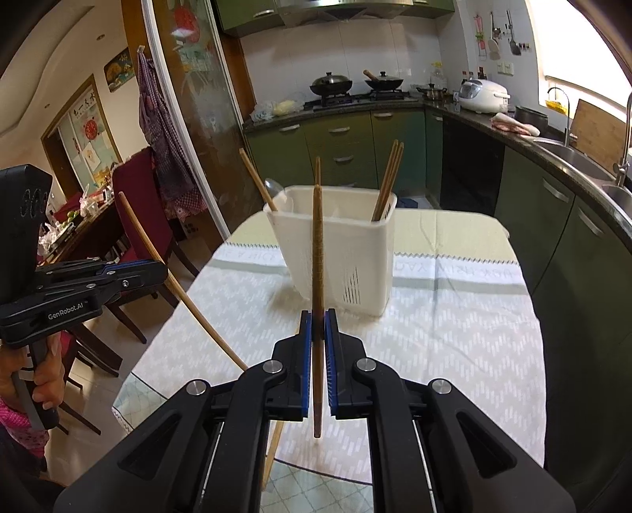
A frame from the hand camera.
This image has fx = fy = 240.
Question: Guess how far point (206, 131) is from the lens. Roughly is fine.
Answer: approx. 1.07 m

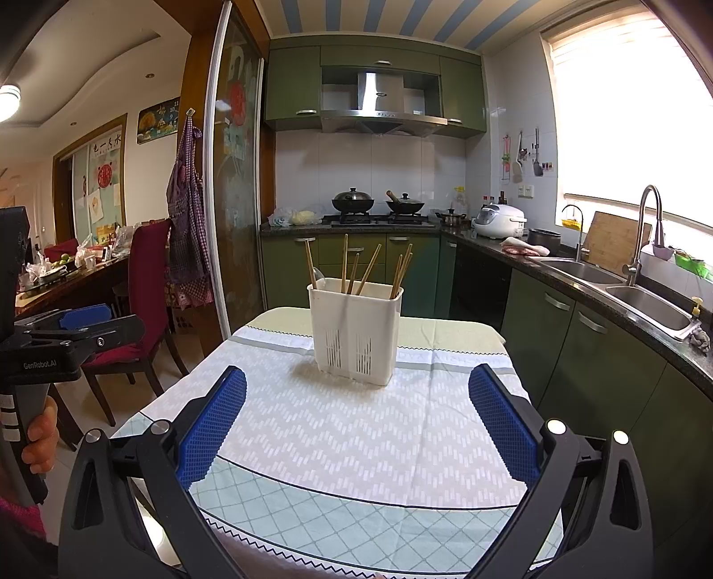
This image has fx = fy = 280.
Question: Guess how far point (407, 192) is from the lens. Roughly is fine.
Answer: approx. 2.28 m

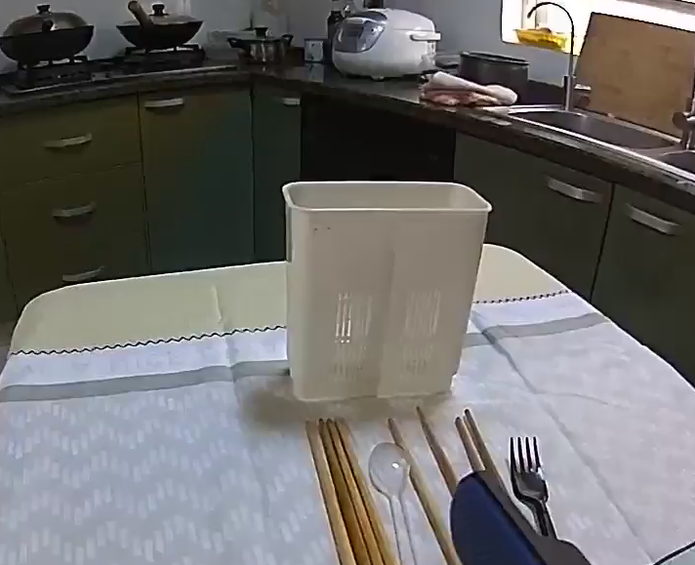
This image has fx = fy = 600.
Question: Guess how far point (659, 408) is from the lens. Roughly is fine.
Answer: approx. 0.49 m

